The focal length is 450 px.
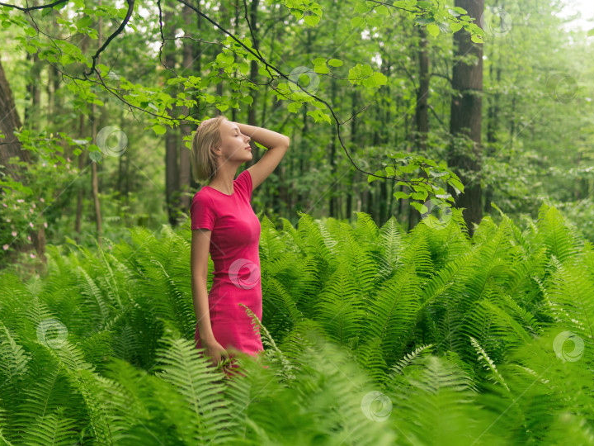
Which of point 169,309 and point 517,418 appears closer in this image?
point 517,418

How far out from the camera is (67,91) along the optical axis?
32.1ft

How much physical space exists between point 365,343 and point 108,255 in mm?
2993

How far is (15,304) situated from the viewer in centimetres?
322

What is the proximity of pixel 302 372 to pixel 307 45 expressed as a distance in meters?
11.0

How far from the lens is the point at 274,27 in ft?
35.3

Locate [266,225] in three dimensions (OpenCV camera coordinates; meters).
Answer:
(-0.28, 0.03, 4.19)

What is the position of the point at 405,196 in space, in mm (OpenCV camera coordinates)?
(669, -165, 2804)

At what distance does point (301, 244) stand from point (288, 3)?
190cm

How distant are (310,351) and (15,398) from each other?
1815 millimetres

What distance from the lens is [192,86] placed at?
3.15 meters

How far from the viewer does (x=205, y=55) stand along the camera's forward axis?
10505mm

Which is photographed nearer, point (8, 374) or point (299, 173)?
point (8, 374)

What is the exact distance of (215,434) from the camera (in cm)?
126

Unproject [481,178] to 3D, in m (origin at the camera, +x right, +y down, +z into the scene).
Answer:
(2.90, -0.69, 7.17)

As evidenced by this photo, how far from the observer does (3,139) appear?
619 centimetres

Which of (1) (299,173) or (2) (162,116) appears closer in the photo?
(2) (162,116)

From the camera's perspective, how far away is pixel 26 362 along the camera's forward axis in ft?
8.01

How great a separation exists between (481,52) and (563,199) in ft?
84.1

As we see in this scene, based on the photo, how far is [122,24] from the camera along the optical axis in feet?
8.24

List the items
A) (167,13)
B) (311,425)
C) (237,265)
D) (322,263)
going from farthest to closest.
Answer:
(167,13) → (322,263) → (237,265) → (311,425)

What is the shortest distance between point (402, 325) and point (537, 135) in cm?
2191

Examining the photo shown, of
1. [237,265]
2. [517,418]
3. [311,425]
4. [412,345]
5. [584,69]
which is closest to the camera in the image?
[311,425]
